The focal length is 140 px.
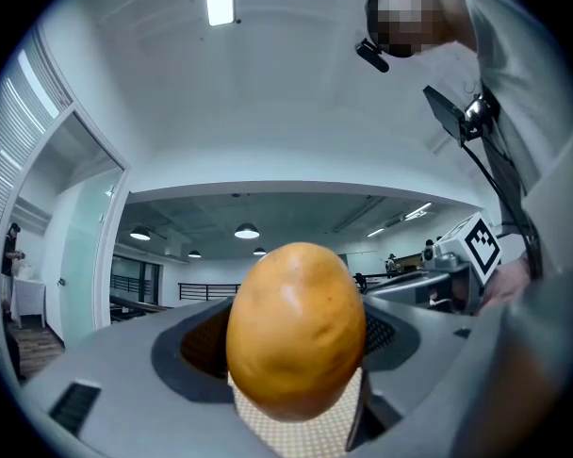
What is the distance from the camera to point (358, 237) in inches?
286.66

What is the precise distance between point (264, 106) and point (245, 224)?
2.13 m

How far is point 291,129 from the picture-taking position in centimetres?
156.4

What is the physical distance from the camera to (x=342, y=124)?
1702mm

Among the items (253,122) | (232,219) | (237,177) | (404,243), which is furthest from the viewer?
(404,243)

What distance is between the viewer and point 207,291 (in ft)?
19.61

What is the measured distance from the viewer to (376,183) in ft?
4.77

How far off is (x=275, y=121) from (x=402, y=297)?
6.920 feet

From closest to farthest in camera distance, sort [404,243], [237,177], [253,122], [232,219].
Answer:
[237,177] → [253,122] → [232,219] → [404,243]

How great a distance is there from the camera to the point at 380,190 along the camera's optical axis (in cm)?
151.9

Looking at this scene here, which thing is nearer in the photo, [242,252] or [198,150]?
[198,150]

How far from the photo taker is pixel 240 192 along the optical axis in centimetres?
142.5

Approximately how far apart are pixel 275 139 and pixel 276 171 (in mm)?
500

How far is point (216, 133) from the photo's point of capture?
4.828 ft

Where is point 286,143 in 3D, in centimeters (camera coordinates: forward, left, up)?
(148.6, -0.5, 98.7)

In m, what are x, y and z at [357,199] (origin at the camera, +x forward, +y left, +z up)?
(4.336, -2.350, 0.979)

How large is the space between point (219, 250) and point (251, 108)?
613.8 centimetres

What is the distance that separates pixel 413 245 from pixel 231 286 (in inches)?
338.83

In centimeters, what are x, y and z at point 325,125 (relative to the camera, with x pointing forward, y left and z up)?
(164.7, -53.6, 141.7)

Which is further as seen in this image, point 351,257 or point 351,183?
point 351,257

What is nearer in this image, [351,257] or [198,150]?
[198,150]

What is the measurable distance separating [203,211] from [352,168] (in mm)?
4285

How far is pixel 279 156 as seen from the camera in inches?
55.69
